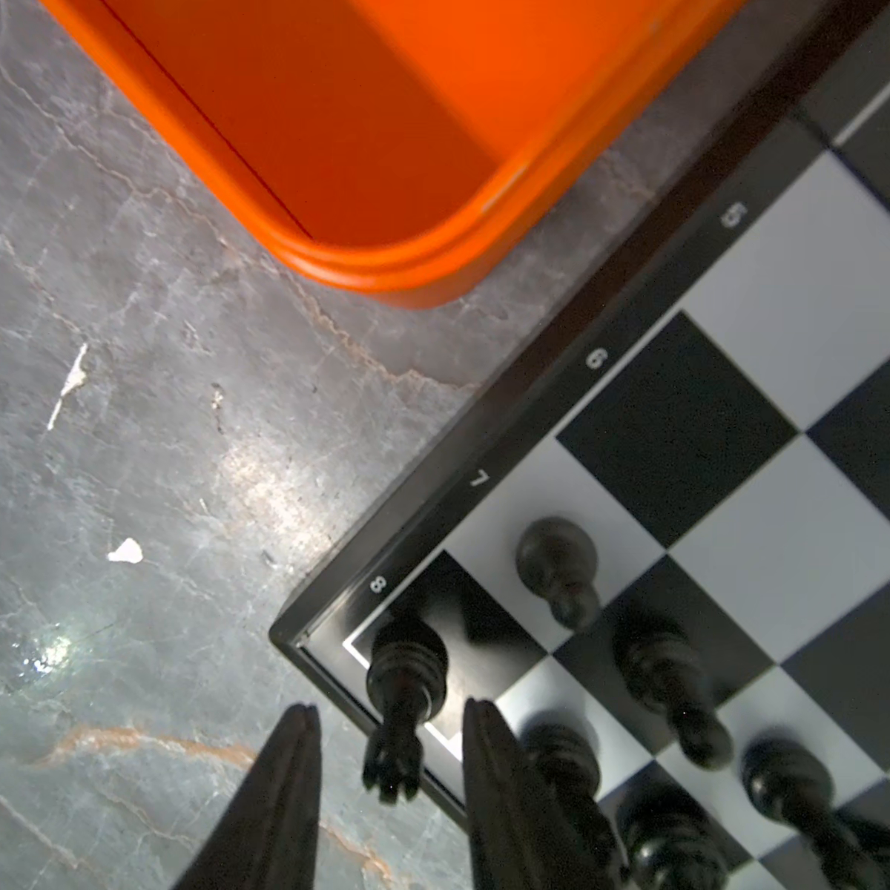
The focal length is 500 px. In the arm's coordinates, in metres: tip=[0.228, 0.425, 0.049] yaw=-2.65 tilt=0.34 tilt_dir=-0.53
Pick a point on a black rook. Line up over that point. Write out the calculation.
Black rook: pixel (405, 662)
Going straight down, the gripper lands at: (382, 726)
Error right in the picture ≈ 0.002 m
Error up in the picture ≈ 0.004 m
Picture right, in the arm's axes = (cos(yaw), sin(yaw)) = (cos(-2.65), sin(-2.65)) = (-0.882, -0.472)
Picture up, in the arm's axes = (-sin(yaw), cos(yaw)) = (0.472, -0.882)
Move = error right × picture right + error up × picture up = 0.002 × (-0.882, -0.472) + 0.004 × (0.472, -0.882) = (0.000, -0.004) m
Target = tip + move = (0.228, 0.425) + (0.000, -0.004) = (0.228, 0.421) m
Distance to move = √(0.000² + (-0.004)²) = 0.004 m
Lined up before the move (within 0.02 m)? 0.004 < 0.02, so yes
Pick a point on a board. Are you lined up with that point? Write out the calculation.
Board: pixel (848, 369)
Going straight down, the gripper lands at: (382, 726)
Error right in the picture ≈ 0.081 m
Error up in the picture ≈ 0.062 m
Picture right, in the arm's axes = (cos(yaw), sin(yaw)) = (cos(-2.65), sin(-2.65)) = (-0.882, -0.472)
Picture up, in the arm's axes = (-sin(yaw), cos(yaw)) = (0.472, -0.882)
Move = error right × picture right + error up × picture up = 0.081 × (-0.882, -0.472) + 0.062 × (0.472, -0.882) = (-0.042, -0.093) m
Target = tip + move = (0.228, 0.425) + (-0.042, -0.093) = (0.186, 0.332) m
Distance to move = √((-0.042)² + (-0.093)²) = 0.102 m
Lined up (within 0.02 m)? 0.102 ≥ 0.02, so no
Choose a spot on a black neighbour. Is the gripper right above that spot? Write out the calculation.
Black neighbour: pixel (566, 744)
Going straight down, the gripper lands at: (382, 726)
Error right in the picture ≈ 0.037 m
Error up in the picture ≈ -0.012 m
Picture right, in the arm's axes = (cos(yaw), sin(yaw)) = (cos(-2.65), sin(-2.65)) = (-0.882, -0.472)
Picture up, in the arm's axes = (-sin(yaw), cos(yaw)) = (0.472, -0.882)
Move = error right × picture right + error up × picture up = 0.037 × (-0.882, -0.472) + (-0.012) × (0.472, -0.882) = (-0.038, -0.007) m
Target = tip + move = (0.228, 0.425) + (-0.038, -0.007) = (0.190, 0.418) m
Distance to move = √((-0.038)² + (-0.007)²) = 0.039 m
Lined up (within 0.02 m)? 0.039 ≥ 0.02, so no
